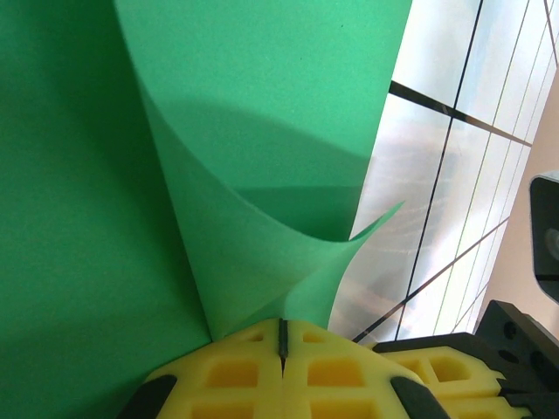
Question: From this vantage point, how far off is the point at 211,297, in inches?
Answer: Roughly 2.8 inches.

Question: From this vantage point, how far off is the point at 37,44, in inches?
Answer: Roughly 1.6 inches.

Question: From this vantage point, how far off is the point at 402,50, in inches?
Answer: Roughly 4.3 inches.

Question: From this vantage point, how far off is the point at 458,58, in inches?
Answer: Roughly 5.9 inches.

